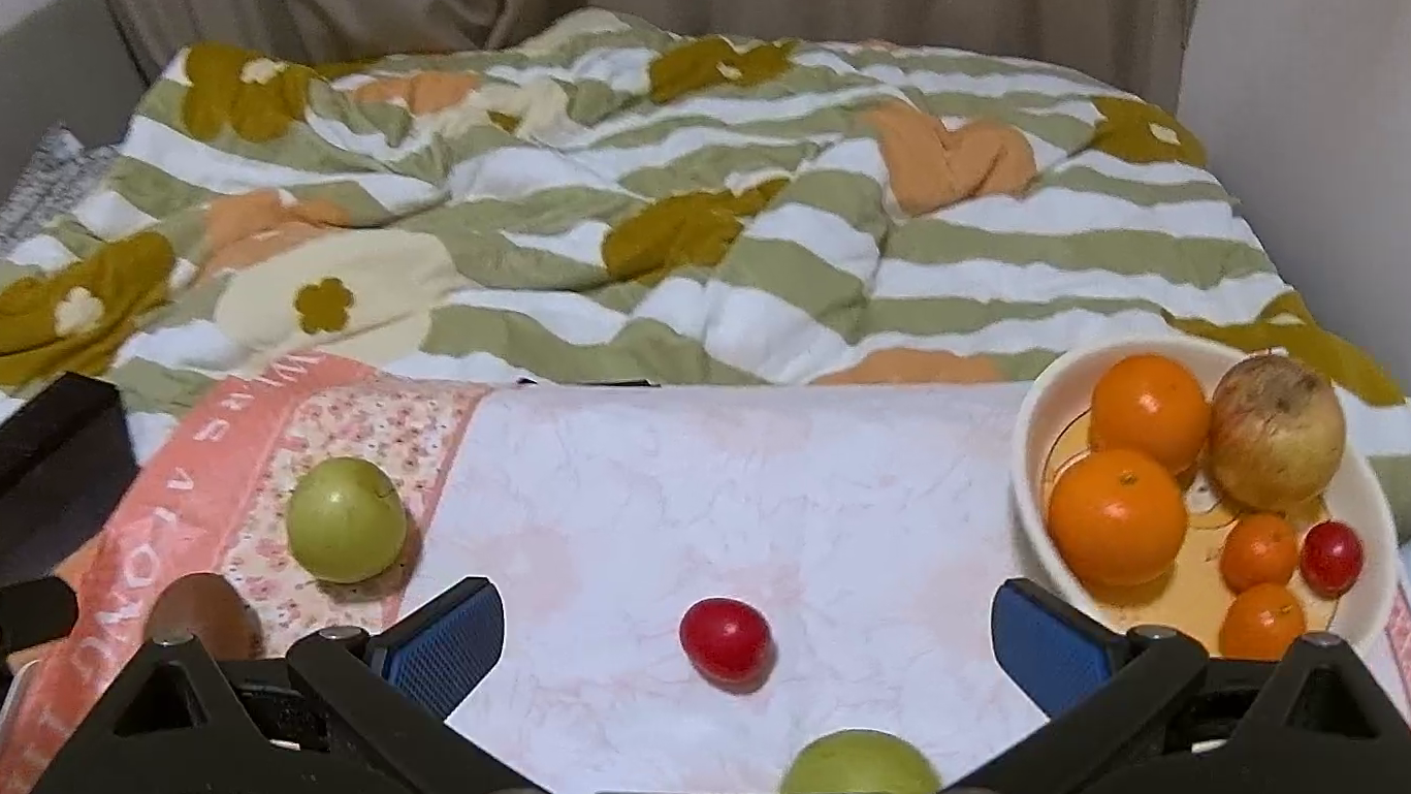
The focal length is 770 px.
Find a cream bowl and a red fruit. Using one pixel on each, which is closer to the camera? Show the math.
Cream bowl: pixel (1031, 450), depth ≈ 31.1 cm
Red fruit: pixel (724, 641), depth ≈ 26.1 cm
Depths: 26.1 < 31.1
Answer: red fruit
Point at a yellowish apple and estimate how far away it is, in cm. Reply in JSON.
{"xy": [1276, 430], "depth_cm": 27.2}
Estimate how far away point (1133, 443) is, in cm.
30.1
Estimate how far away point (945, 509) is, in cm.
32.3
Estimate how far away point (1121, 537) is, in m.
0.26
